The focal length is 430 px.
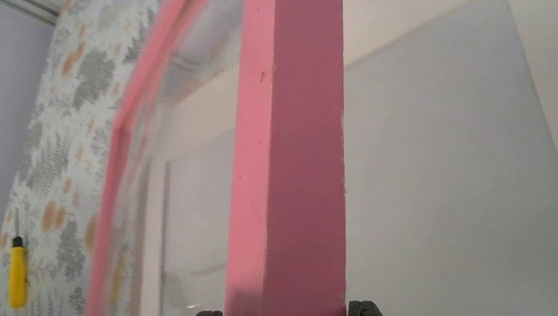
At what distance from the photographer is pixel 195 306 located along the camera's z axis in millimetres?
272

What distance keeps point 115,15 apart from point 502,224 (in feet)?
1.69

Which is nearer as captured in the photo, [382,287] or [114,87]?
[382,287]

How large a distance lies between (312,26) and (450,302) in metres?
0.13

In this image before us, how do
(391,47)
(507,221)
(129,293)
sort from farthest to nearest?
(129,293) → (391,47) → (507,221)

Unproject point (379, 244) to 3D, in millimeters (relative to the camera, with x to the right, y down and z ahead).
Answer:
(48, 42, 207)

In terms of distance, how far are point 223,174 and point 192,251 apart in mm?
58

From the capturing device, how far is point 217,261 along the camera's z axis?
27.0 cm

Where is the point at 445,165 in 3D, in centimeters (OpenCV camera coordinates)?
(7.4, 0.4, 19.6)

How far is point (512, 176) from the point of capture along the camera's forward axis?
17.6 centimetres

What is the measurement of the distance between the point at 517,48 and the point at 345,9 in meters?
0.11

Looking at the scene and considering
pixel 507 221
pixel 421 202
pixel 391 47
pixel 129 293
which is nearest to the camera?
pixel 507 221

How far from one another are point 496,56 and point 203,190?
196 millimetres

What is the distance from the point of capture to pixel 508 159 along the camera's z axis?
0.18 m

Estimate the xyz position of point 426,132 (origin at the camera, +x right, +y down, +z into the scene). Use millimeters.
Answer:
(69, -12, 207)

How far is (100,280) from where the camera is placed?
36.7cm

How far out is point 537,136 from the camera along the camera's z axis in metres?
0.17

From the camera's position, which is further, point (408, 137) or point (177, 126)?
point (177, 126)

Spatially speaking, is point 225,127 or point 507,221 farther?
point 225,127

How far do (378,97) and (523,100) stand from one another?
0.07m

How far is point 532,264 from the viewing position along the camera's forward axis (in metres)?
0.16

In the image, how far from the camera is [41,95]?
0.69 meters

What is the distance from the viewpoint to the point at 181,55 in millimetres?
382
